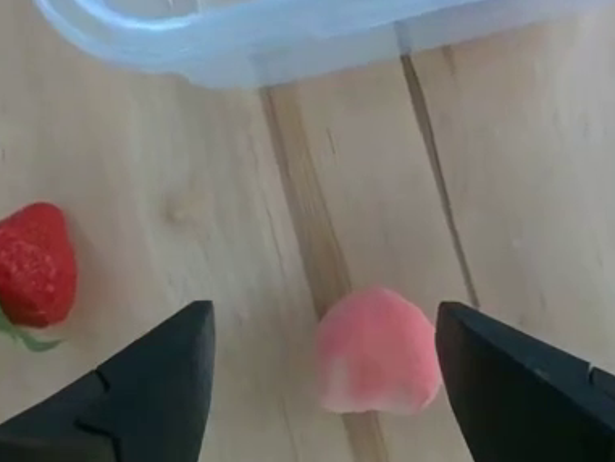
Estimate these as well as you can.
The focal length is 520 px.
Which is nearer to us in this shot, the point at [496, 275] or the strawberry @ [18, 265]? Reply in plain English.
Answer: It looks like the strawberry @ [18, 265] is nearer.
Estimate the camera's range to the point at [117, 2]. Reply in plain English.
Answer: 144 mm.
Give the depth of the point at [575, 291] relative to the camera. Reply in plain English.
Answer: Estimated at 152 mm.
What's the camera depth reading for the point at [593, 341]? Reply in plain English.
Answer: The point at [593, 341] sits about 150 mm away.
